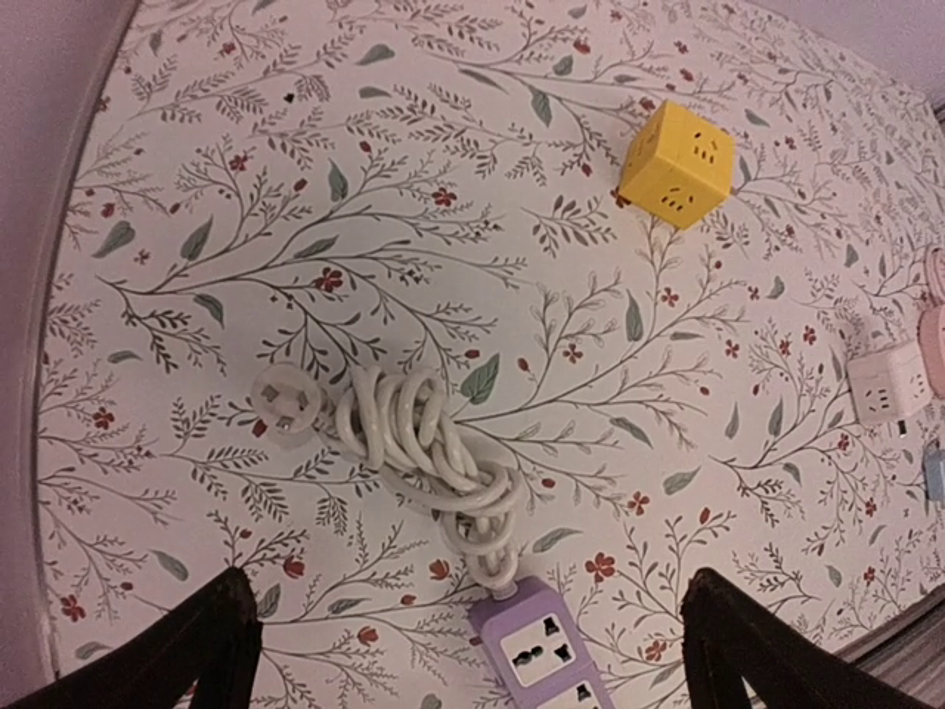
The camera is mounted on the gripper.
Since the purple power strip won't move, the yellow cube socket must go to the left in the image to meet it.
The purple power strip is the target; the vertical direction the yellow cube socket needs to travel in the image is down.
